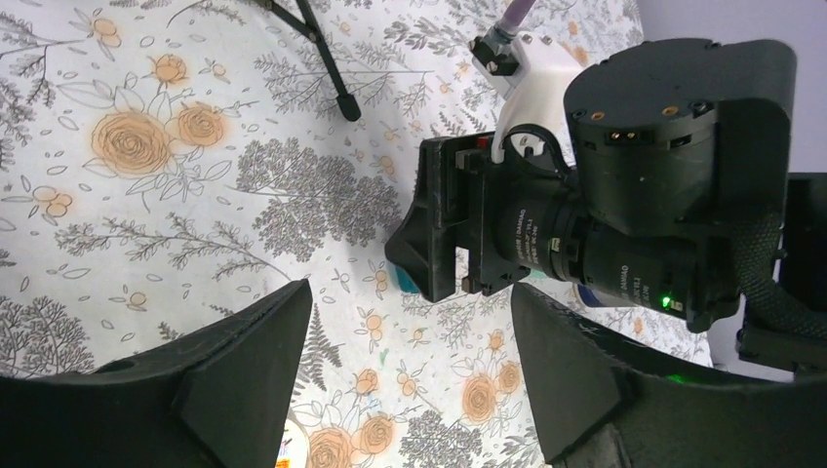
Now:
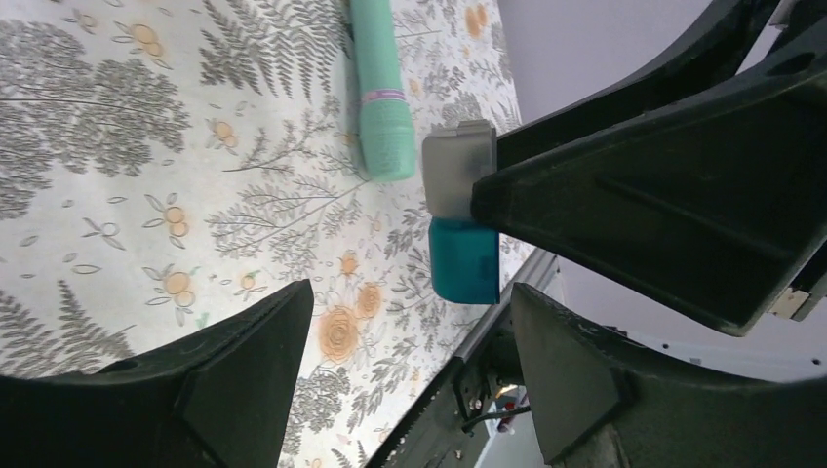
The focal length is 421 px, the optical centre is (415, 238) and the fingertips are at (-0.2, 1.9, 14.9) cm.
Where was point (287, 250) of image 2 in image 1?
[449, 317]
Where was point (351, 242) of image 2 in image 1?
[500, 323]
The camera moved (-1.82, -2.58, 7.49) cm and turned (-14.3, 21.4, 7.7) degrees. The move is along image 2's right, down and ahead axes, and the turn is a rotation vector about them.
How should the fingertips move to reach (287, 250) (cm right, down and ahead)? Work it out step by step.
Match in image 1: (449, 317)
Lens distortion: small
Corrected for the turn = (449, 317) rotated by (14.3, -21.4, -7.7) degrees = (292, 217)
Parallax in y = 217 - 250 = -33 px
Pixels from centre = 217 - 238 = -21 px
Depth = (focal length · move down - pixels from centre · move ahead) / parallax = (421 · (-2.58) - (-21) · 7.49) / (-33) = (-1086.18 - (-157.29)) / (-33) = -928.89 / (-33) = 28.1 cm
Right of the camera = (x - centre x) · depth / focal length = (287 - 415) · 28.1 / 421 = -8.5 cm
Down from the camera = (y - centre y) · depth / focal length = (250 - 238) · 28.1 / 421 = 0.8 cm
From the fingertips = (right, down, depth) - fingertips = (-8.5, 0.8, 28.1) - (-0.2, 1.9, 14.9) = (-8.3, -1.1, 13.2) cm
Would the fingertips close on that exact spot? no
